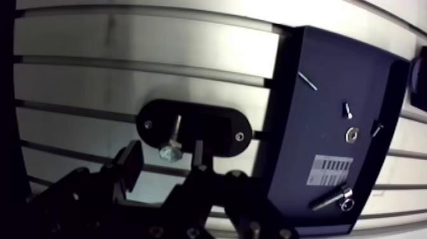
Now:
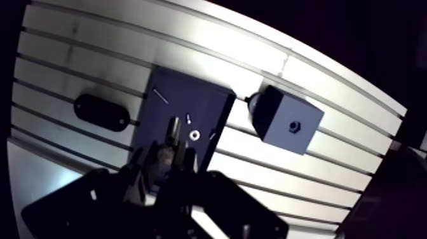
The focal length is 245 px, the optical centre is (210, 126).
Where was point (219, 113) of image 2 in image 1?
[382, 94]
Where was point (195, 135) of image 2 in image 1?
[353, 134]
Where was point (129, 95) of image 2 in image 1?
[244, 86]
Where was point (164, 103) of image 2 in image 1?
[312, 90]
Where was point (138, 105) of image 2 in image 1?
[263, 103]
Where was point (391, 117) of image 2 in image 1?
out of view
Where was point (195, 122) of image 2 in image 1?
[356, 115]
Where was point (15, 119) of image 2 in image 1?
[32, 167]
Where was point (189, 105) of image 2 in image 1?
[344, 87]
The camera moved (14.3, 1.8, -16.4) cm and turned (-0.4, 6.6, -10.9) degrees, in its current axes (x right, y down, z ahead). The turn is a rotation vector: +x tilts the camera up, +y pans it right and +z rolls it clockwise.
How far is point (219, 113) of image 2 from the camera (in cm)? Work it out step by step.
Match in image 1: (382, 94)
Lens distortion: too large to triangulate
Depth by eye: about 39.1 cm
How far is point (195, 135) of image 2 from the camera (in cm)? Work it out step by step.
Match in image 1: (353, 134)
Lens distortion: too large to triangulate
Depth by eye: about 40.3 cm
